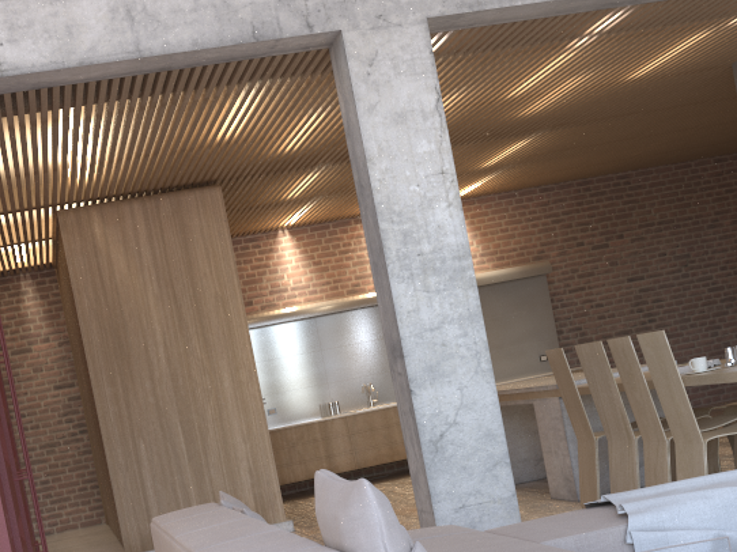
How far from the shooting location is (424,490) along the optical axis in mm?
7058

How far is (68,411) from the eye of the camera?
14089 mm

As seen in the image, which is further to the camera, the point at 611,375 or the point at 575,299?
the point at 575,299

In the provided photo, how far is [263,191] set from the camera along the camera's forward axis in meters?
12.0

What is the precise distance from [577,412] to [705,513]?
11.1 feet

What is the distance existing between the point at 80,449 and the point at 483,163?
5.76 meters

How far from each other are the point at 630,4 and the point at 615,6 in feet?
0.36

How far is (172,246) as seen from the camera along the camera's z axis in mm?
10690

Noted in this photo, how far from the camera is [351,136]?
735cm

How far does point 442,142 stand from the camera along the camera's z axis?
23.9 ft

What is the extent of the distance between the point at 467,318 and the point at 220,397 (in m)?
4.03

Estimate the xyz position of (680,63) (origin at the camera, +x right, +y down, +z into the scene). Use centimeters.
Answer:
(251, -169, 1022)

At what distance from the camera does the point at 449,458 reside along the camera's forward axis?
703 cm

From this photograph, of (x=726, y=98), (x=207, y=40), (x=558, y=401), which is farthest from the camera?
(x=726, y=98)

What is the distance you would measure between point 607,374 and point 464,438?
127cm

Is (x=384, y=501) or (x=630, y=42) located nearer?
(x=384, y=501)

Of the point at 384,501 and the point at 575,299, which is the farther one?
the point at 575,299

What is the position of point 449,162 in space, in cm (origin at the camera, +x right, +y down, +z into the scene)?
(47, -66, 726)

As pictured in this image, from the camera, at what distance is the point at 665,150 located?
15144mm

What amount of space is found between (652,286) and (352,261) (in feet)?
13.4

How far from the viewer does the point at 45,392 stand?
553 inches

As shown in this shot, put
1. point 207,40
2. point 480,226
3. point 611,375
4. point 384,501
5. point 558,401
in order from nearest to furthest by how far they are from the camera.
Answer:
1. point 384,501
2. point 207,40
3. point 611,375
4. point 558,401
5. point 480,226

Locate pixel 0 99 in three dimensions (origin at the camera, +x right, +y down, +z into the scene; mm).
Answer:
(-2294, -1093, 7499)
